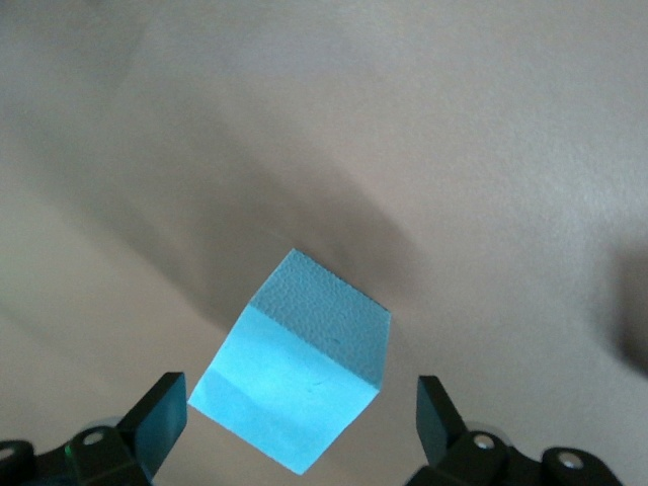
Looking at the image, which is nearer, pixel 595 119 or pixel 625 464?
pixel 595 119

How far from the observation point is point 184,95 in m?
0.178

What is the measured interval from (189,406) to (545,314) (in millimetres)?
209

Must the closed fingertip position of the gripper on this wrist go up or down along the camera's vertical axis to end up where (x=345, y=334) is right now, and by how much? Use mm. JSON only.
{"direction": "up", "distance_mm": 27}

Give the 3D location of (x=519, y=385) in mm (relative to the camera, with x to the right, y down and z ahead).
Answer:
(97, 69, 195)

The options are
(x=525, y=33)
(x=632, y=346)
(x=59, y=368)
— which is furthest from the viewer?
(x=59, y=368)

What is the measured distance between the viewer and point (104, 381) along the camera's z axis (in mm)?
251

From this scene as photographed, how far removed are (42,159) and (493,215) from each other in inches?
8.94

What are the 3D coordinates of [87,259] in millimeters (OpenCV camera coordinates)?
(-136, 7, 221)

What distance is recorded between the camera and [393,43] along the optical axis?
155mm

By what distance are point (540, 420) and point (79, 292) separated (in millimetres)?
265

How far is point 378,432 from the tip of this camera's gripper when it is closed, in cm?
8.3

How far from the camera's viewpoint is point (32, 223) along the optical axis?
0.220 m

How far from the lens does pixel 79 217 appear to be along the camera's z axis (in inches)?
8.35

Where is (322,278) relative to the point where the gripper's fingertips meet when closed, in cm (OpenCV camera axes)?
(0.8, -4.7, 2.1)

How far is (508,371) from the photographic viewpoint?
19.3 centimetres

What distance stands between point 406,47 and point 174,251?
148 millimetres

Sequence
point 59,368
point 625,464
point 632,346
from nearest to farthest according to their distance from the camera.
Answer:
point 632,346 < point 625,464 < point 59,368

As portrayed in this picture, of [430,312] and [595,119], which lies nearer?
[595,119]

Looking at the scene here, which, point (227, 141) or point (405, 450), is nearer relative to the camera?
point (227, 141)

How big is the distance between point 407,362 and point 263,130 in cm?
13.5

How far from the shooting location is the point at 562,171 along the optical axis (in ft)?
0.520

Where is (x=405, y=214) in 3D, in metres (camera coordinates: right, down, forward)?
(0.035, -0.015, 0.177)

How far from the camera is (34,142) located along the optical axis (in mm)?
202

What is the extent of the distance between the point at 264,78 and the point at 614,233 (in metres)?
0.162

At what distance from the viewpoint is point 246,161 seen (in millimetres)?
183

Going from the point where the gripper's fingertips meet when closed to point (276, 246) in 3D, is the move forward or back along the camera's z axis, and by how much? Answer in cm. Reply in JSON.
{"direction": "forward", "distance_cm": 3.1}
